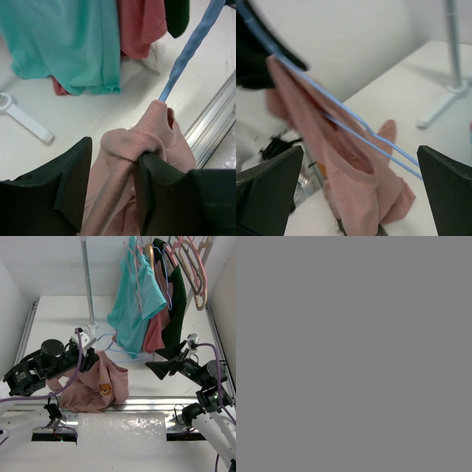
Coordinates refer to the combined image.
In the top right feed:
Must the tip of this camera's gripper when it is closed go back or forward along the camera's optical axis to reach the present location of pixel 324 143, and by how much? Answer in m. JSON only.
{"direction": "forward", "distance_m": 0.128}

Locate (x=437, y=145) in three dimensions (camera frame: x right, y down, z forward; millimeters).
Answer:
(222, 72, 501)

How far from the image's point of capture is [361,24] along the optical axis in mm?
886

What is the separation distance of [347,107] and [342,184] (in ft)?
1.772

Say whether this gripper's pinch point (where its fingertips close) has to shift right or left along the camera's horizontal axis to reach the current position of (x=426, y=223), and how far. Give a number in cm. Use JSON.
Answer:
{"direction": "right", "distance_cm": 14.2}

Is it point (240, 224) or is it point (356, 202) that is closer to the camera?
point (240, 224)

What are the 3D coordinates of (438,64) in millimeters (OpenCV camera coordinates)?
(341, -218, 765)

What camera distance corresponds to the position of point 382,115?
68.6cm

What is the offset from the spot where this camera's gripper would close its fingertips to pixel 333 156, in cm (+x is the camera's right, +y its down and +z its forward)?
(-3.4, 3.2, 13.3)

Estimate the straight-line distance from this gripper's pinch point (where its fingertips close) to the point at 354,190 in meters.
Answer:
0.182

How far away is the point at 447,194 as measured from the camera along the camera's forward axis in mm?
96

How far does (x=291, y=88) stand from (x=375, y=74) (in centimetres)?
82.0

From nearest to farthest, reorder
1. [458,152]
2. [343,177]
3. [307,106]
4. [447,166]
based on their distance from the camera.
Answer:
[447,166], [307,106], [343,177], [458,152]

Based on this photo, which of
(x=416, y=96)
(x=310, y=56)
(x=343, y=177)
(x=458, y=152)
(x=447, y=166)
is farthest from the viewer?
(x=310, y=56)

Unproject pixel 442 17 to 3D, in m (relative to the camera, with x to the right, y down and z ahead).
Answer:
(0.379, -0.429, 0.804)

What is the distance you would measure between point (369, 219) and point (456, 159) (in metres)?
0.263

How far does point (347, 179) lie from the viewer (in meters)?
0.298

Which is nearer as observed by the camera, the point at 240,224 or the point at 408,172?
the point at 240,224

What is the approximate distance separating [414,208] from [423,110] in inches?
12.25

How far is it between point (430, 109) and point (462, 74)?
19.6cm

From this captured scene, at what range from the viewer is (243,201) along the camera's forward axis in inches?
2.99

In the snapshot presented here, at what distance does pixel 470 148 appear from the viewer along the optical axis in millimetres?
455

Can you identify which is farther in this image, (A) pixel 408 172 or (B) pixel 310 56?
(B) pixel 310 56

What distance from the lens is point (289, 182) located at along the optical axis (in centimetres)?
12.1

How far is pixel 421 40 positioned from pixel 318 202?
913 mm

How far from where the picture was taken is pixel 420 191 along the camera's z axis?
1.428 feet

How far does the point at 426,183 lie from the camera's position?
5.03 inches
